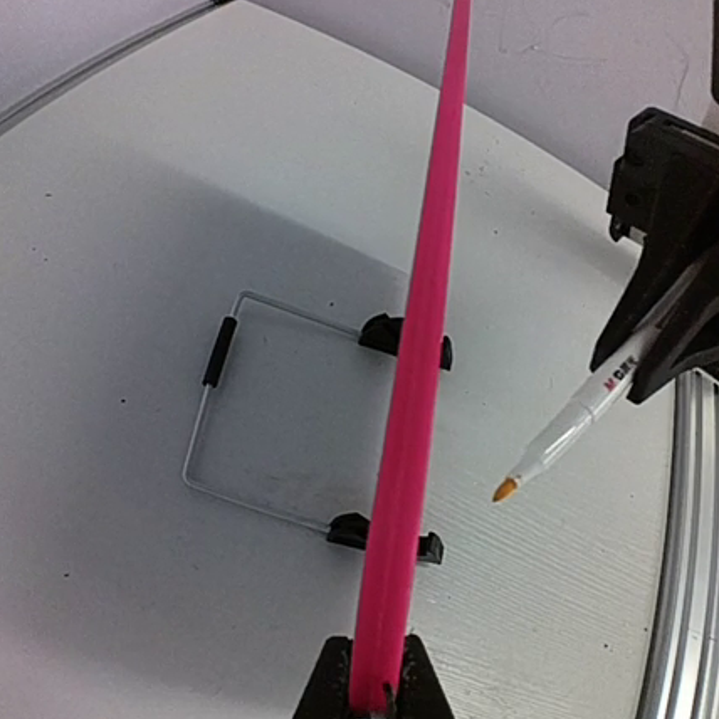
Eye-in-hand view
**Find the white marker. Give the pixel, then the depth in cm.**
578,417, 14.3 cm

